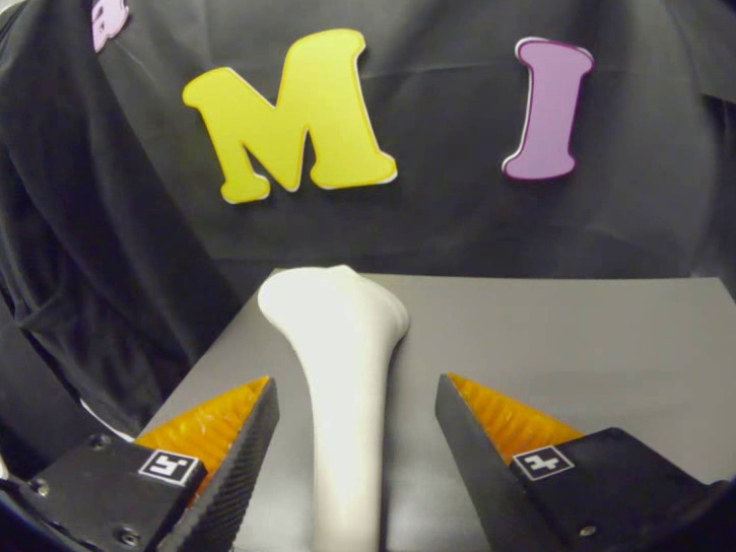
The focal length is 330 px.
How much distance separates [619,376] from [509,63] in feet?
1.686

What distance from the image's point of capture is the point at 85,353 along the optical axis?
218 mm

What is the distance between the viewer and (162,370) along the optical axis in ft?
0.846

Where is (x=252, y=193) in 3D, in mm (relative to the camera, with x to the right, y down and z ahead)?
(-214, -175, 573)

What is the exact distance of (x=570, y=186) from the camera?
537 mm

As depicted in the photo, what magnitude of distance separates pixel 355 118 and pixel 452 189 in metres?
0.220

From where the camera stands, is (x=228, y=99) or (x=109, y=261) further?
(x=228, y=99)

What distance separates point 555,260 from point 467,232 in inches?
8.91

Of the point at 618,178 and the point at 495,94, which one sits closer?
the point at 495,94

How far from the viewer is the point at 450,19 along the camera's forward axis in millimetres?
347

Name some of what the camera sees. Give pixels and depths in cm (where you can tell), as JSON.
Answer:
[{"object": "black cloth garment", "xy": [46, 219]}, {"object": "white steamer", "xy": [341, 392]}, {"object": "flat grey table", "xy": [594, 342], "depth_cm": 22.3}]

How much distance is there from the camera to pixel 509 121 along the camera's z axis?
1.528 feet

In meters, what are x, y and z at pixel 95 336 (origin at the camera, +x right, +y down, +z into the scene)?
(-0.229, 0.062, 0.207)

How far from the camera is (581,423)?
0.168 meters

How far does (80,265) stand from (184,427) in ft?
0.624

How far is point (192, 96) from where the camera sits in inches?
17.68

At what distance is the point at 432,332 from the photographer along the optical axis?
10.61 inches

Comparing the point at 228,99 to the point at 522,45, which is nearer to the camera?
the point at 522,45
